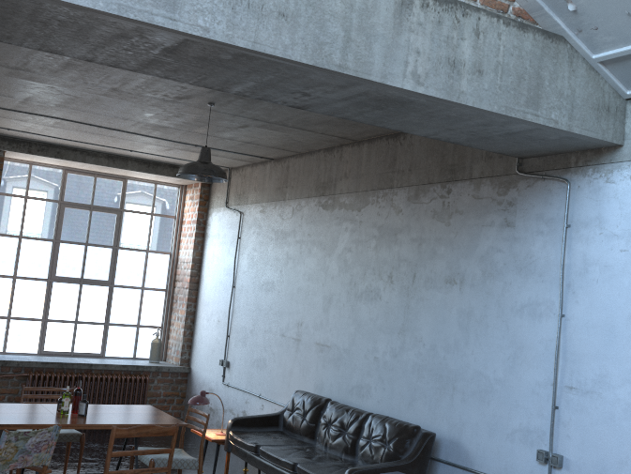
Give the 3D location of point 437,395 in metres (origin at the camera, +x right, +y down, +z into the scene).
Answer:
(1.12, 1.45, 7.62)

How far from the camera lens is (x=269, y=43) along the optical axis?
463 cm

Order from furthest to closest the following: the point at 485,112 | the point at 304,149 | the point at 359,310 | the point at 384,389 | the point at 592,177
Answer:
the point at 304,149
the point at 359,310
the point at 384,389
the point at 592,177
the point at 485,112

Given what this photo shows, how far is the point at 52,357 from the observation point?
1279 centimetres

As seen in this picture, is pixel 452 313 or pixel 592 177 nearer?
pixel 592 177

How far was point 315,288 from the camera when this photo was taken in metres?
9.90

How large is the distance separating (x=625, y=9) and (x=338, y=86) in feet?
6.36

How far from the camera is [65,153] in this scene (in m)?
12.2

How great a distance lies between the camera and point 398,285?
8.39 meters

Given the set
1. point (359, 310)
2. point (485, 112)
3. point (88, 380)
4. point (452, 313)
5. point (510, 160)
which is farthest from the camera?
point (88, 380)

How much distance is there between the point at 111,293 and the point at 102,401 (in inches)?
69.1

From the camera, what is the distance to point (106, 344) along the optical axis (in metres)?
13.3

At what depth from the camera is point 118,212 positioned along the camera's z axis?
44.1ft

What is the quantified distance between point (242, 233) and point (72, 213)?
294 centimetres

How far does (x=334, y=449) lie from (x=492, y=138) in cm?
366

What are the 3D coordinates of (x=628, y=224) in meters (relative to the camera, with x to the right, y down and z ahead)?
(2.26, -0.09, 5.88)

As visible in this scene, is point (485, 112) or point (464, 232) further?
point (464, 232)

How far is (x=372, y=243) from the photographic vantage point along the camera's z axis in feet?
29.2

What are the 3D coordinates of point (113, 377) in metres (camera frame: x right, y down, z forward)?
(-2.92, 2.04, 12.41)

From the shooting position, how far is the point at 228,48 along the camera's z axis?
4609 mm

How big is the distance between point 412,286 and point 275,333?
3002 millimetres

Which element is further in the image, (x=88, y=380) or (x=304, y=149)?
(x=88, y=380)

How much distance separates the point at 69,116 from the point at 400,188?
13.3 feet
